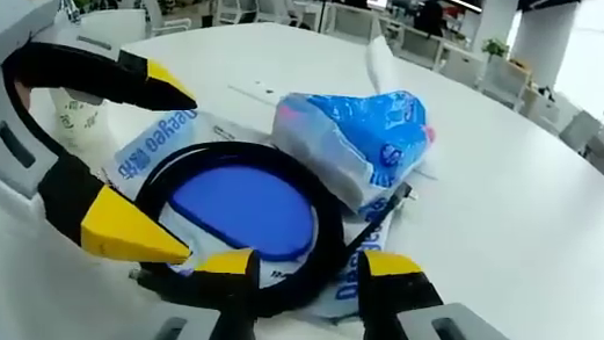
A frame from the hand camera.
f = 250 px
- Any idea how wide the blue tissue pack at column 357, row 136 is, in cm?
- 8.9 cm
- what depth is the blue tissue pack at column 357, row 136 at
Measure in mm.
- 161 mm
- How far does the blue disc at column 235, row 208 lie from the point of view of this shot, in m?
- 0.153 m
